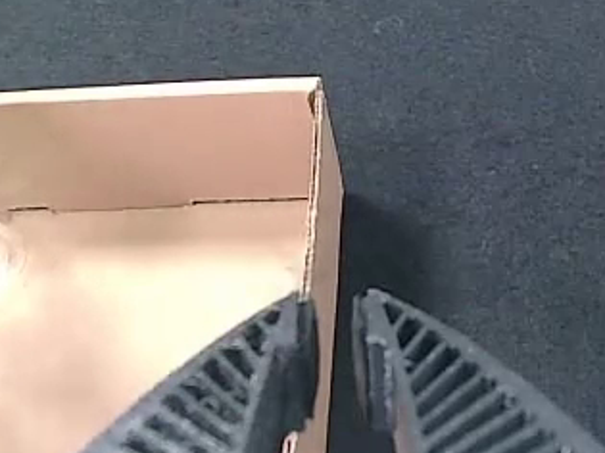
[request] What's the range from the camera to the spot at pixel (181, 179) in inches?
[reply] 11.4
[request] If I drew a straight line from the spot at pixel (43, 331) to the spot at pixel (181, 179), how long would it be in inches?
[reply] 2.5
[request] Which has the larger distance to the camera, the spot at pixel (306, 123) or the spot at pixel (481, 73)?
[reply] spot at pixel (481, 73)
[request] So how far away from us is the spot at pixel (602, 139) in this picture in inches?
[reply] 10.8
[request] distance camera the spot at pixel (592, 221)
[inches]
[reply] 10.2
